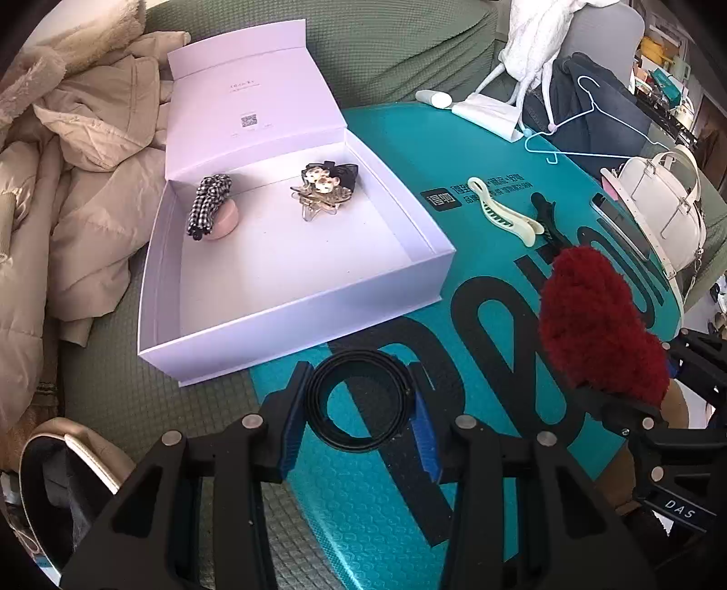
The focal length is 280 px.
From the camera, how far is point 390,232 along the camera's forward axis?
268 millimetres

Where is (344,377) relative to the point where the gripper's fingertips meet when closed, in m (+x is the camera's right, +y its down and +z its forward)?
(-0.006, 0.001, -0.018)

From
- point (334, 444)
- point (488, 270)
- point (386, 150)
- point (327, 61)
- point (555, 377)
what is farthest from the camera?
point (327, 61)

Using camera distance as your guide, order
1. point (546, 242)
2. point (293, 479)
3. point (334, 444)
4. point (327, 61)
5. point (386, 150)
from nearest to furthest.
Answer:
1. point (334, 444)
2. point (293, 479)
3. point (546, 242)
4. point (386, 150)
5. point (327, 61)

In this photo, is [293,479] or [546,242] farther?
[546,242]

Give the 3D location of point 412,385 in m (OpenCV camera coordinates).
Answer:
(0.020, 0.036, 0.101)

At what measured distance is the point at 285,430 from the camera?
0.07 meters

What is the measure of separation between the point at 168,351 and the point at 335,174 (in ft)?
0.78

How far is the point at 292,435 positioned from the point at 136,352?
0.739ft

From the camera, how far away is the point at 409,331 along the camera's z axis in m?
0.21

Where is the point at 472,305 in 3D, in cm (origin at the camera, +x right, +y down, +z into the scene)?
(9.8, 1.1, 22.8)

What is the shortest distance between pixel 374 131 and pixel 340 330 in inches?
13.96

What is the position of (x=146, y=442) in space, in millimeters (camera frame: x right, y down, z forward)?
(-176, 124, 154)

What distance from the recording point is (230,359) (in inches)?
7.02

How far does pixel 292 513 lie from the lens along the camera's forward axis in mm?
139

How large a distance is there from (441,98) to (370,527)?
0.64 meters

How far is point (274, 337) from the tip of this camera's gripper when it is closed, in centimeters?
7.2

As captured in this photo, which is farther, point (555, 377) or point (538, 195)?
point (538, 195)

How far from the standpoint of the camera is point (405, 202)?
224 mm

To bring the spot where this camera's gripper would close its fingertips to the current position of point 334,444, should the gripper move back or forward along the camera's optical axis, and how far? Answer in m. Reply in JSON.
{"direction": "back", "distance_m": 0.037}

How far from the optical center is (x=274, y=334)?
0.17m

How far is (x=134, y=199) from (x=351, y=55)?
18.98 inches

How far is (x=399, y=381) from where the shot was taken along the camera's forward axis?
0.10 meters

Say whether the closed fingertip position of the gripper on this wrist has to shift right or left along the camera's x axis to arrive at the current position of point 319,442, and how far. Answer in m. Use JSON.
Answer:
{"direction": "left", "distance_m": 0.027}

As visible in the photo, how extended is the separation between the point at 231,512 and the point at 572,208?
478 mm

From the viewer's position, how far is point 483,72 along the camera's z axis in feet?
1.77
